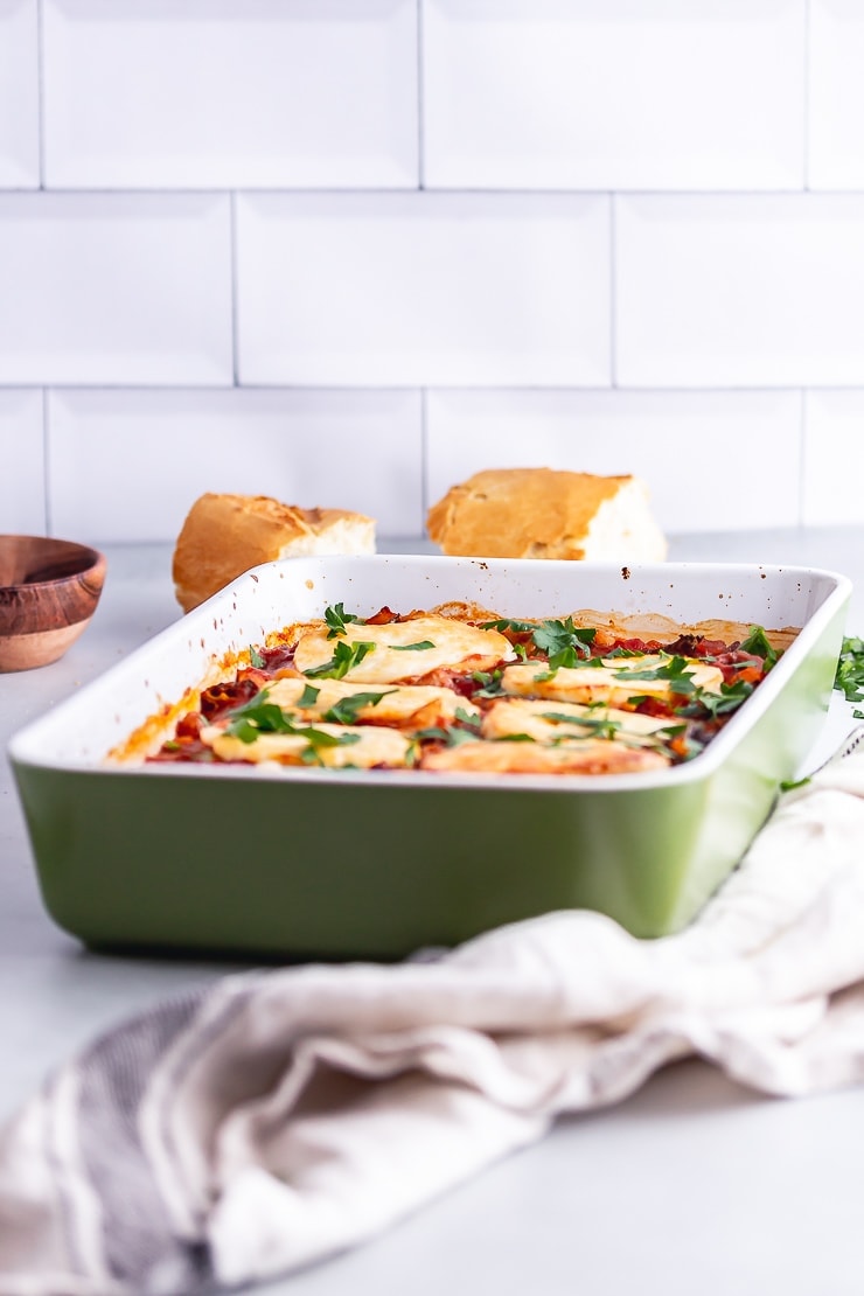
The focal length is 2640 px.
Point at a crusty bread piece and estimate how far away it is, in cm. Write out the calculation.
Location: (548, 517)
Edge pixels: (429, 513), (657, 525)
Apparent size = sqrt((657 - 429)^2 + (525 - 513)^2) = 228 px
Physical size ≈ 10.7 cm
Depth = focal length * physical size / apparent size = 2640 * 10.7 / 228 = 123.9 cm
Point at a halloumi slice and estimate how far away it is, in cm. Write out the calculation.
Location: (544, 757)
Edge pixels: (423, 757), (669, 760)
Apparent size = sqrt((669 - 423)^2 + (760 - 757)^2) = 246 px
Physical size ≈ 7.6 cm
Depth = focal length * physical size / apparent size = 2640 * 7.6 / 246 = 81.6 cm
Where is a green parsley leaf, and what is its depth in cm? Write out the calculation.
Location: (667, 673)
Edge pixels: (615, 671), (691, 676)
Apparent size = sqrt((691 - 615)^2 + (676 - 671)^2) = 76 px
Physical size ≈ 2.7 cm
Depth = focal length * physical size / apparent size = 2640 * 2.7 / 76 = 93.8 cm
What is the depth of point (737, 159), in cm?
140.5
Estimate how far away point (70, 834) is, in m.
0.789
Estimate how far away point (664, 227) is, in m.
1.411
